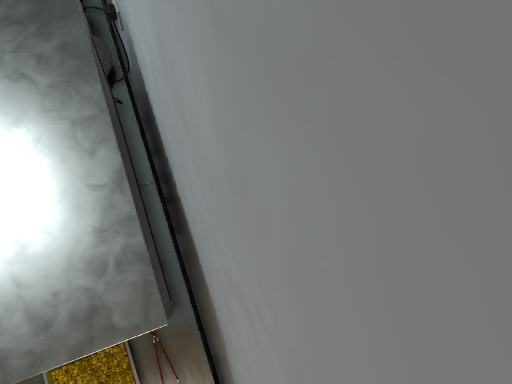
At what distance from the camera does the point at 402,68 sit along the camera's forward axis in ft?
0.241

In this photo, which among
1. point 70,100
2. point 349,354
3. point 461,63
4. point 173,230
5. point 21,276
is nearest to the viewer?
point 461,63

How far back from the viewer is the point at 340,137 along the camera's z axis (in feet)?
0.338

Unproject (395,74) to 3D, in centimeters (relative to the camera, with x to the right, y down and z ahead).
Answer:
(3.1, -2.6, 7.6)

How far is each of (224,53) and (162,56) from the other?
0.277 meters

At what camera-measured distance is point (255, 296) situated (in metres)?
0.293

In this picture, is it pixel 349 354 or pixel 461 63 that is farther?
pixel 349 354

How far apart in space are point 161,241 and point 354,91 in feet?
4.185

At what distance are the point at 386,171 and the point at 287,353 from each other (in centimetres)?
19.6

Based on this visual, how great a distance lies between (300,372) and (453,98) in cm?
20.9

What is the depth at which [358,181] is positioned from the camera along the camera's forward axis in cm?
10.1

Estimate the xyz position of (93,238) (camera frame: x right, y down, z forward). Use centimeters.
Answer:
(-32.4, 9.3, 67.8)

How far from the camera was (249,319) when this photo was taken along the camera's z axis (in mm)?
357

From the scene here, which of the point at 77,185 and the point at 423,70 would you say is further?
the point at 77,185

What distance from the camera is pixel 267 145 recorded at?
164mm

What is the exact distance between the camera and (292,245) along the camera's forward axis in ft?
0.556

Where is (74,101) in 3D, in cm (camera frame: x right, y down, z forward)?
(-40.0, -20.0, 75.0)

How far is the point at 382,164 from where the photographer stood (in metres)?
0.088

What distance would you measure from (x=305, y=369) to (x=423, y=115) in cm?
18.6

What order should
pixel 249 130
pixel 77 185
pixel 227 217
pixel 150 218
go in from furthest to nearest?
pixel 150 218, pixel 77 185, pixel 227 217, pixel 249 130

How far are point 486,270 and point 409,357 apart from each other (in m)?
0.047

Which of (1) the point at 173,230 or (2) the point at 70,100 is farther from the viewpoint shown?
(1) the point at 173,230

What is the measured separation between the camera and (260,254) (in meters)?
0.236
